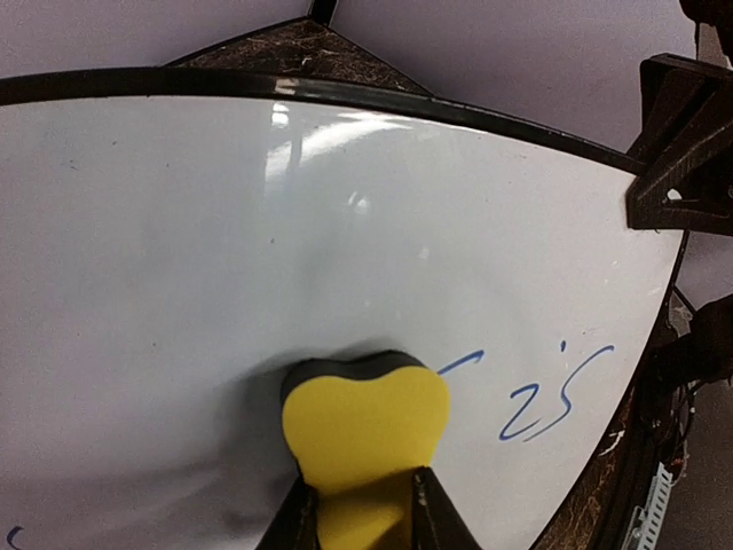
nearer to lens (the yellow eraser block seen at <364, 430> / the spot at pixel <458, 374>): the yellow eraser block seen at <364, 430>
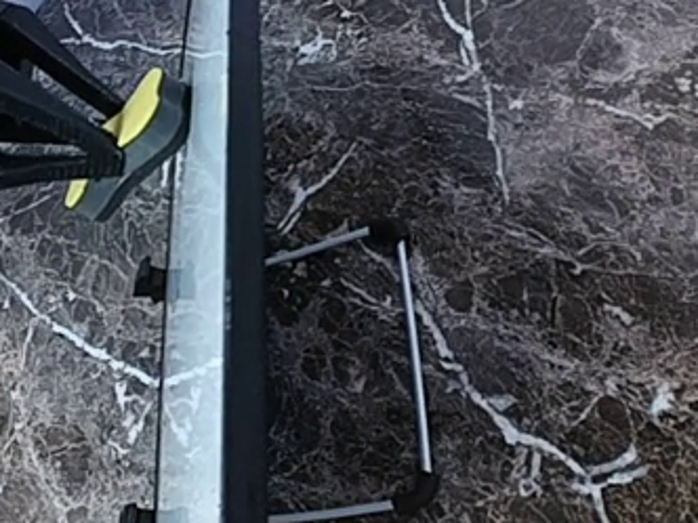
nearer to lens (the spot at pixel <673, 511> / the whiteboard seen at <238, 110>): the whiteboard seen at <238, 110>
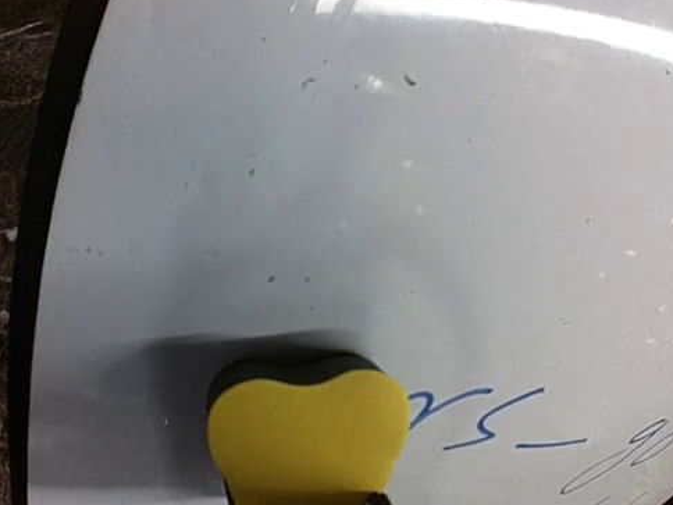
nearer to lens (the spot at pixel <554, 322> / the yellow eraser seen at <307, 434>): the yellow eraser seen at <307, 434>
